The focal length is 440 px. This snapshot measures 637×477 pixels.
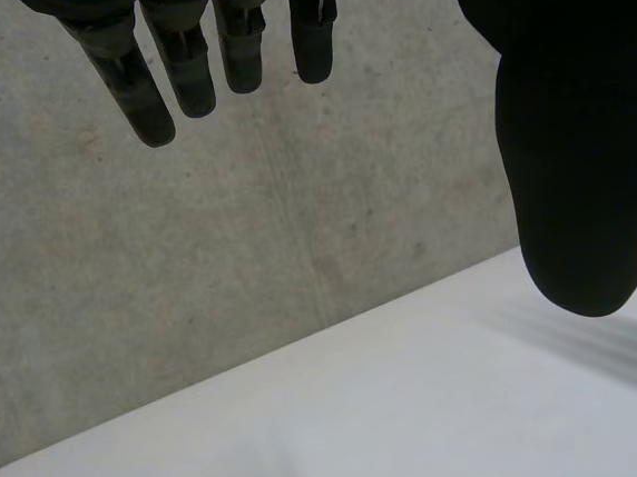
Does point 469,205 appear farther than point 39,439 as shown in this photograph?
Yes

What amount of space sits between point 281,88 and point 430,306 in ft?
1.411

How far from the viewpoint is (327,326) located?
768 millimetres

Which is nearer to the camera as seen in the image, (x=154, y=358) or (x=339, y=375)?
(x=339, y=375)

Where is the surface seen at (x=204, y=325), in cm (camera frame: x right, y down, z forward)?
(-18.3, 13.9, 70.2)

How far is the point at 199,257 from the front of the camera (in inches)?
27.13

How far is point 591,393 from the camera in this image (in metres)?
0.403

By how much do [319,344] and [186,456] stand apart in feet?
0.875

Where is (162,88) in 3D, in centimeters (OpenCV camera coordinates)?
(-23.0, -22.2, 64.7)

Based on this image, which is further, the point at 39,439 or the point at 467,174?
the point at 467,174

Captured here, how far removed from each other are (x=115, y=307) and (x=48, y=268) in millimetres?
106

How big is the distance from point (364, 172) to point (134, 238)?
0.388 m

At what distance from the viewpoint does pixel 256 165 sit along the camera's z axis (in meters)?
0.703

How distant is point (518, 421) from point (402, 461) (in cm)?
11.4

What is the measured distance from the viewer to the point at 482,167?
836 millimetres

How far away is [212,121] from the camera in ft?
2.218

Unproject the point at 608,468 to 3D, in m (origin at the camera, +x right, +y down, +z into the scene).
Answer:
(0.220, 0.175, 0.323)

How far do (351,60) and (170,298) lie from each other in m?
0.489

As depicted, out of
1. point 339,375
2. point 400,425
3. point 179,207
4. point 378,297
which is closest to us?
point 400,425

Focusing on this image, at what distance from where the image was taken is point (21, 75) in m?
0.594

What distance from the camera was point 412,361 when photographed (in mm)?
560

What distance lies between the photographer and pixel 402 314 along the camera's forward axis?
2.361ft

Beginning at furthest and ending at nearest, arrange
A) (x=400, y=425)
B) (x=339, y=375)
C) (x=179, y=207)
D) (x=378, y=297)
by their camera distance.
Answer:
(x=378, y=297)
(x=179, y=207)
(x=339, y=375)
(x=400, y=425)
